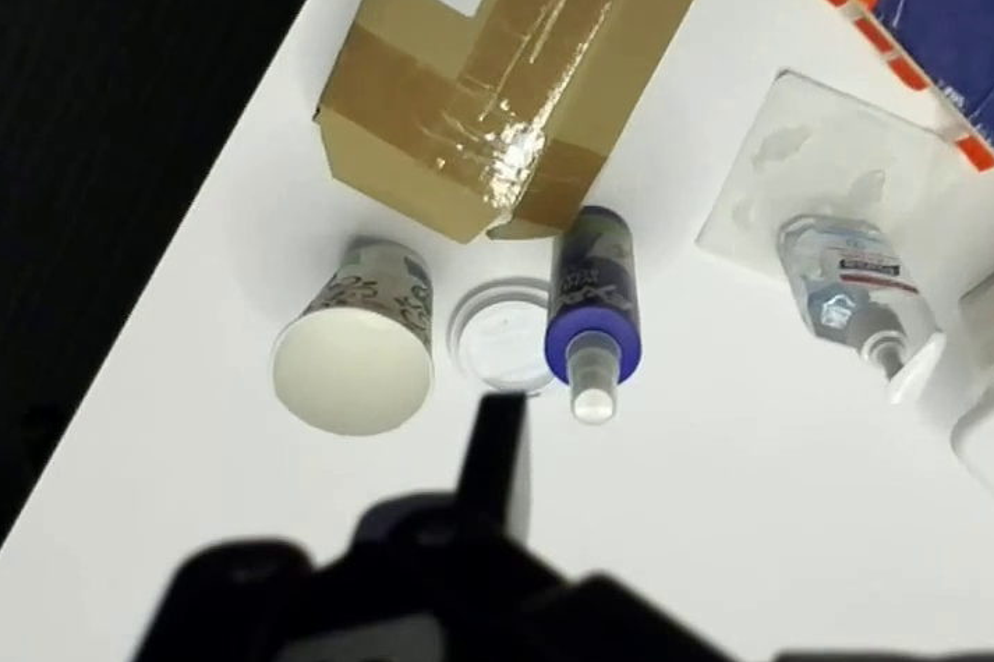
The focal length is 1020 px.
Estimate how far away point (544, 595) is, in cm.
9.7
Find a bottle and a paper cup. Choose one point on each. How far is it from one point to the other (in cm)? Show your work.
Bottle: pixel (591, 326), depth ≈ 52.6 cm
Paper cup: pixel (356, 350), depth ≈ 55.3 cm
Difference in the image plane ≈ 12.9 cm
Depth difference = 55.3 - 52.6 = 2.7 cm
Distance = √(difference in the image plane² + depth difference²) = √(12.9² + 2.7²) = 13.2 cm
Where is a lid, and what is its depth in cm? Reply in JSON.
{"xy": [498, 319], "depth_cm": 65.9}
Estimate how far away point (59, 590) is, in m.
0.78
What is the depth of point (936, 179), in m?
0.63
